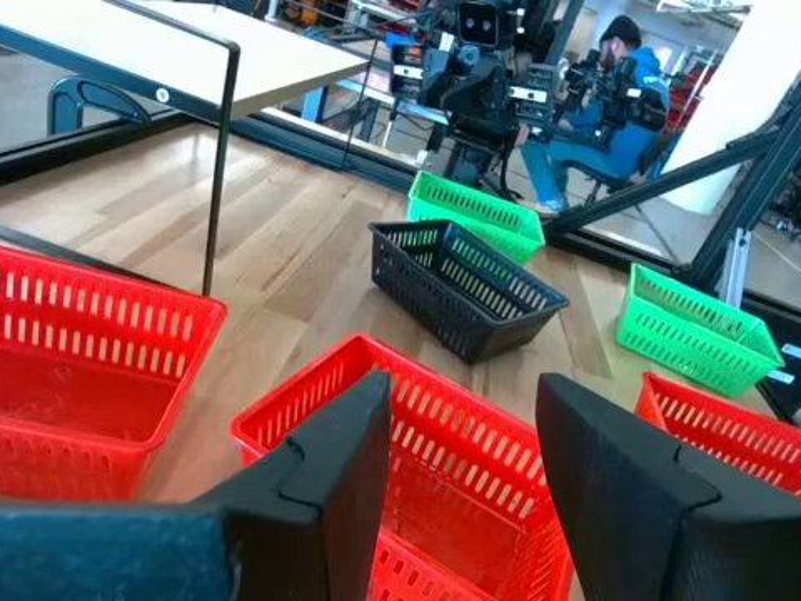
Which way to the red basket at 47,349 from the tool tip, left or right?

left

How far back from the lens is the red basket at 47,349, in centimeters?

29.8 cm

